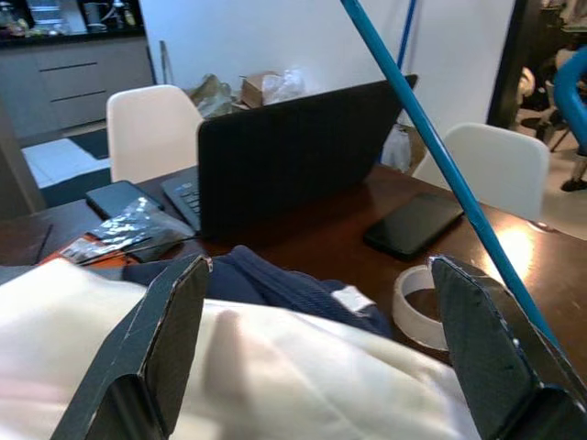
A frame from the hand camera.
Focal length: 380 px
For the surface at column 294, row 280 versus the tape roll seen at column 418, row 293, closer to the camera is the surface at column 294, row 280.
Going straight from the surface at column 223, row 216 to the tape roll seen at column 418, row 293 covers 23.6 cm.
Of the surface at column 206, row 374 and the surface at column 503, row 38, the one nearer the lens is the surface at column 206, row 374.
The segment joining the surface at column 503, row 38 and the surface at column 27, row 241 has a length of 124.8 cm.
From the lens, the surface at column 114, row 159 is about 97.8 cm away.
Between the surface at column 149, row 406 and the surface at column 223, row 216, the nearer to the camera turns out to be the surface at column 149, row 406.
